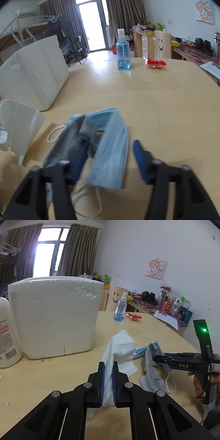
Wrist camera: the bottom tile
need distance the table at pixel (39, 380) to the grey sock at pixel (152, 372)
[inches]
Answer:
around 9.3 in
need distance the spot at (48, 367) to the spot at (109, 375)
[inches]
Answer:
around 5.9 in
need distance the white tissue at pixel (120, 348) to the foam box at pixel (54, 316)
[inches]
Answer:
around 4.8 in
need distance the spot at (153, 281) to the spot at (83, 252)
[inches]
Answer:
around 108.3 in
need distance the spot at (116, 273) to the spot at (90, 401)
[inches]
Answer:
around 92.1 in
the depth at the foam box at pixel (54, 316)? [inches]
Answer:
around 6.4 in
